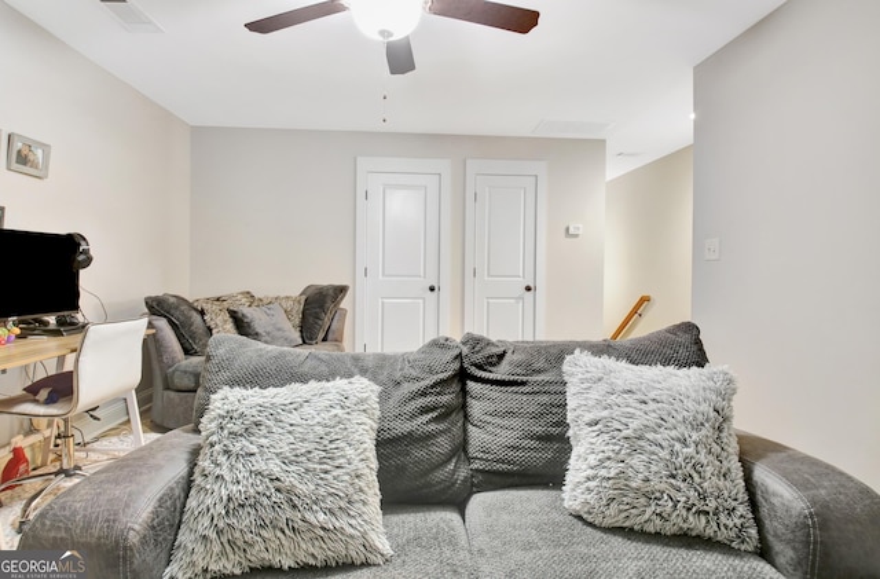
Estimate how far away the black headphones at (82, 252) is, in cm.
242.2
